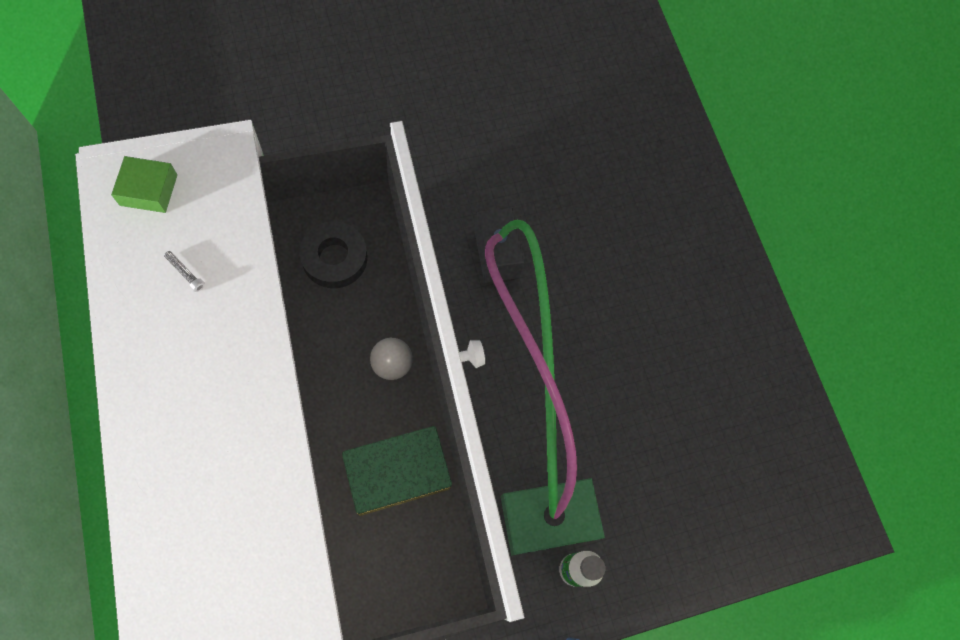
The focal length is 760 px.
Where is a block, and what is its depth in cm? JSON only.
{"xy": [144, 184], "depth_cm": 69.2}
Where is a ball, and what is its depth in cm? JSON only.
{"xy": [391, 358], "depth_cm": 75.1}
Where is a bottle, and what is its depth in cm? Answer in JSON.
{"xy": [582, 569], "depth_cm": 96.9}
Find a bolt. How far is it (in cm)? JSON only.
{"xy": [185, 272], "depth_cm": 68.0}
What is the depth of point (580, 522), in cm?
106.9
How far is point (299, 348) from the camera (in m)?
0.791
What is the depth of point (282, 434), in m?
0.649
